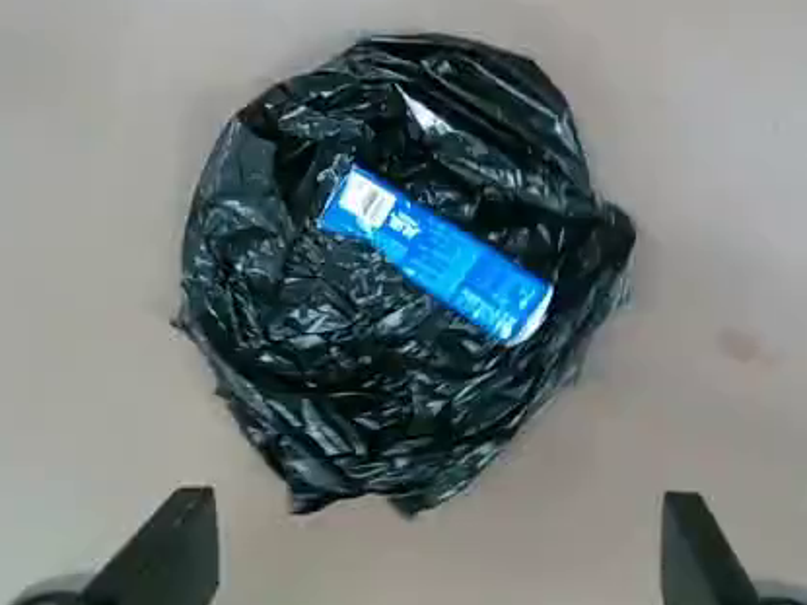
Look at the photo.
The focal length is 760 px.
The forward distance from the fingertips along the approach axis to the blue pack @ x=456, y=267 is 41 cm.
